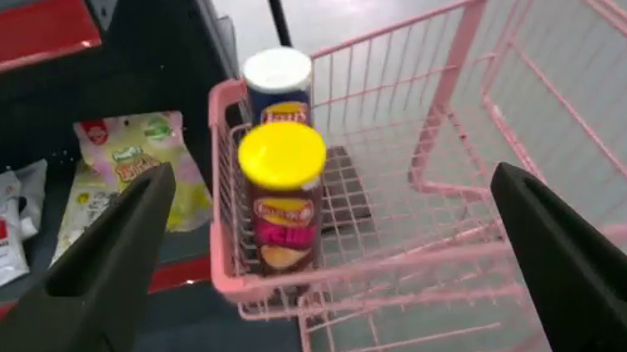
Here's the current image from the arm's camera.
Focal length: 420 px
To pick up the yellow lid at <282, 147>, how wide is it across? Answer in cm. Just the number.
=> 6.7
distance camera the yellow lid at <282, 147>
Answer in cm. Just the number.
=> 32.6
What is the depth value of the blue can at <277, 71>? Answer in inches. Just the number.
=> 15.8
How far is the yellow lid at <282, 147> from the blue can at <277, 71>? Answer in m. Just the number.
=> 0.114
